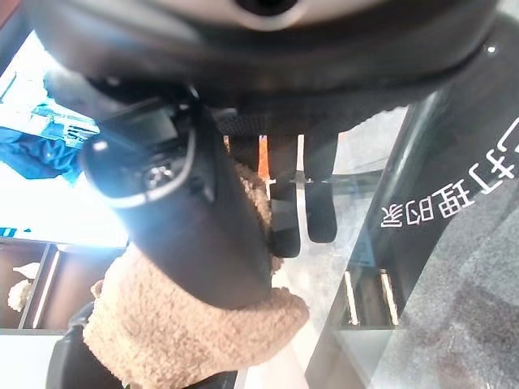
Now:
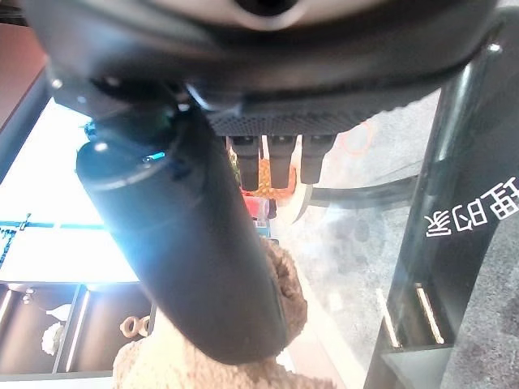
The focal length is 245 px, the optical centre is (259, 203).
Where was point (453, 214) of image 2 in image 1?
[406, 208]
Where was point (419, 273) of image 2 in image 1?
[371, 259]
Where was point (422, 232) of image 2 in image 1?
[377, 222]
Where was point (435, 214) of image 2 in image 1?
[391, 206]
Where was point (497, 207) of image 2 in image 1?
[444, 206]
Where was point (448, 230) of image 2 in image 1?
[400, 223]
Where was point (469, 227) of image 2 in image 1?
[417, 221]
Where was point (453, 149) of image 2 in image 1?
[417, 147]
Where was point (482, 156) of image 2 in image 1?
[441, 156]
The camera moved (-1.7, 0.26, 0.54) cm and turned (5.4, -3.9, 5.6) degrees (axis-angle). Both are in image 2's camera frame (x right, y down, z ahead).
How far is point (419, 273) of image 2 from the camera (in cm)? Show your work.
In image 1: (371, 259)
Lens distortion: small
Corrected for the turn = (371, 259) rotated by (-5.4, 3.9, -5.6) degrees = (401, 273)
Parallax in x = 401 − 419 = -18 px
Pixels from centre = 401 − 259 = 142 px
Depth = (focal length × move right − pixels from centre × move ahead) / parallax = (245 × (-1.7) − 142 × 0.54) / (-18) = (-416.5 − 76.68) / (-18) = -493.18 / (-18) = 27.4 cm
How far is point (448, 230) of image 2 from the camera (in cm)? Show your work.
In image 1: (400, 223)
Lens distortion: small
Corrected for the turn = (400, 223) rotated by (-5.4, 3.9, -5.6) degrees = (427, 232)
Parallax in x = 427 − 448 = -21 px
Pixels from centre = 427 − 259 = 168 px
Depth = (focal length × move right − pixels from centre × move ahead) / parallax = (245 × (-1.7) − 168 × 0.54) / (-21) = (-416.5 − 90.72) / (-21) = -507.22 / (-21) = 24.2 cm
